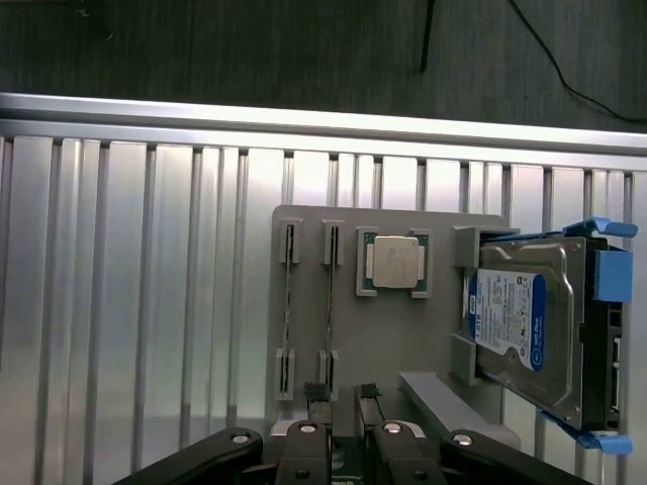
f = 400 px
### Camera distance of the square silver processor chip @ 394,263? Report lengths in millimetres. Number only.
334

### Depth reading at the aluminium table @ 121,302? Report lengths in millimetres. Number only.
334

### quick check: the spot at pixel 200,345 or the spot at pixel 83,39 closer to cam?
spot at pixel 200,345

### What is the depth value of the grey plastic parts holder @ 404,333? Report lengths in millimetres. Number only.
346

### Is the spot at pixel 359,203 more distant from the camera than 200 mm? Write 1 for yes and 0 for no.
1

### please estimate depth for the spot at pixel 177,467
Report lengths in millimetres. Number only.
87

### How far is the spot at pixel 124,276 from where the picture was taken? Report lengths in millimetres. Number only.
334

